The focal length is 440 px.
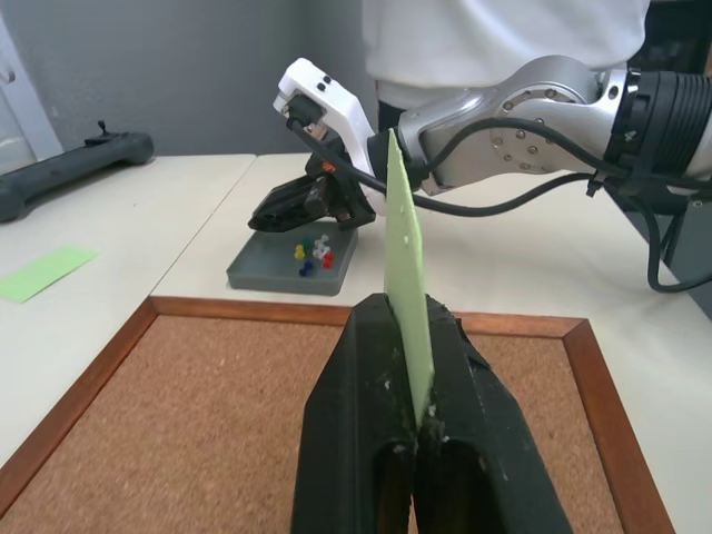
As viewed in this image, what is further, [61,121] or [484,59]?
[61,121]

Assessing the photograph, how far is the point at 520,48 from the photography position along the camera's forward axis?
0.521 m

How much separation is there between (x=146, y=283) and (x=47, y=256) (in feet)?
0.435

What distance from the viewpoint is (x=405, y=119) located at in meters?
0.300

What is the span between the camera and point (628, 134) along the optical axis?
23.9 centimetres

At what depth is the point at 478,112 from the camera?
0.866 ft

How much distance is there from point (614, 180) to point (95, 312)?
1.217 ft

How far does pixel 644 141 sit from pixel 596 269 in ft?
0.397

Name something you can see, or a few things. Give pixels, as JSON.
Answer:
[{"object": "green note", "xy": [402, 267]}]

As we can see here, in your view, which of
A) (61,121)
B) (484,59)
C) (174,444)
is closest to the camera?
(174,444)

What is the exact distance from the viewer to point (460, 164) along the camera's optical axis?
29.3 cm

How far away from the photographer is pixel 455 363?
6.8 cm

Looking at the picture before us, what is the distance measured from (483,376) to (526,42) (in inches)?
22.27

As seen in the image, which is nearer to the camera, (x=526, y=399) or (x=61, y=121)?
(x=526, y=399)

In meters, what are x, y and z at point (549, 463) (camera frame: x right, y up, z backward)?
(0.086, -0.087, -0.194)

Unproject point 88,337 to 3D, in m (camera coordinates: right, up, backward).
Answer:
(-0.191, -0.048, -0.307)

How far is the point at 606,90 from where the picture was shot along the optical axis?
0.777 feet

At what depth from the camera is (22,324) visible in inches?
12.82
